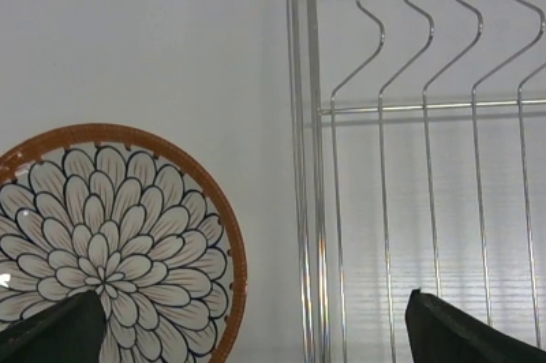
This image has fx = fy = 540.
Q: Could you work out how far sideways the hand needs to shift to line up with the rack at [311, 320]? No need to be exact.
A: 3cm right
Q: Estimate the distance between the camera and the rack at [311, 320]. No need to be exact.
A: Around 36cm
